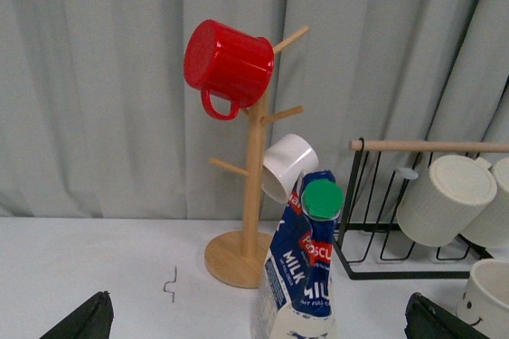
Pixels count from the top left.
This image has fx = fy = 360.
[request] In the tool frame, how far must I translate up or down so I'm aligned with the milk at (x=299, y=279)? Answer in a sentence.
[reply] The TCP, moving up or down in the gripper's own frame to center on the milk at (x=299, y=279), needs to go 134 millimetres down.
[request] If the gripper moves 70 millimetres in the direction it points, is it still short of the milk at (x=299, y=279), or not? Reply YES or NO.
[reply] YES
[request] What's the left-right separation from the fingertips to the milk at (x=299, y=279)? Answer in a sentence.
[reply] Relative to the jaws, the side-to-side position of the milk at (x=299, y=279) is 61 millimetres to the right.
